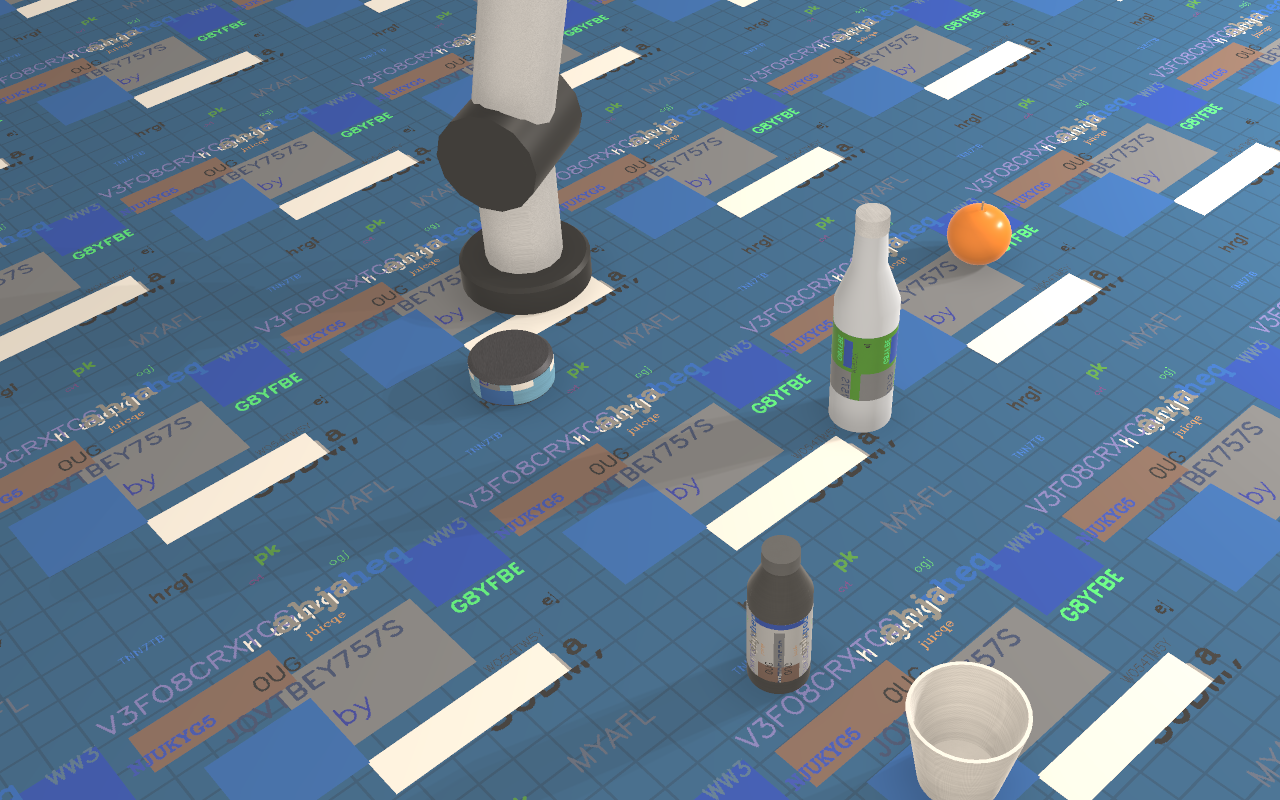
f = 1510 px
Between the bottle at (779,618) and the can at (511,367), the greater distance from the camera belongs to the can.
Between point (774,667) and point (531,334), the one lying at greater depth is point (531,334).
Seen from the camera, point (585,122) lies at a depth of 1.88 m.
As the crow flies, the bottle at (779,618) to the cup at (966,729) is 0.17 m.
The cup at (966,729) appears at a camera distance of 1.15 m.
In camera coordinates, point (536,310) has a depth of 1.59 m.
Along the camera's viewing axis, point (433,391) is 1.51 m out.
Point (965,215) lies at roughly 1.59 m from the camera.
